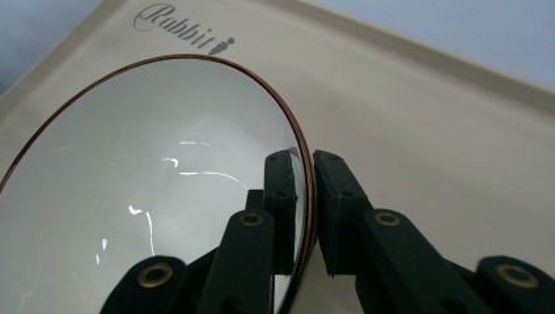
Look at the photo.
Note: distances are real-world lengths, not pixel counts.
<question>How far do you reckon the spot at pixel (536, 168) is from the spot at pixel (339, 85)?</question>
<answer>about 95 mm</answer>
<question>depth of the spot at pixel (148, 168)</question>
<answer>about 162 mm</answer>
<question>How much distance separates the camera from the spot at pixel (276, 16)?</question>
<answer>about 190 mm</answer>
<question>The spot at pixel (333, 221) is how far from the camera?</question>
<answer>about 77 mm</answer>
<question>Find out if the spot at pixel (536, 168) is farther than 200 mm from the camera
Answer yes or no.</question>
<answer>no</answer>
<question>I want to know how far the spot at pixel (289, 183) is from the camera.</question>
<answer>about 82 mm</answer>
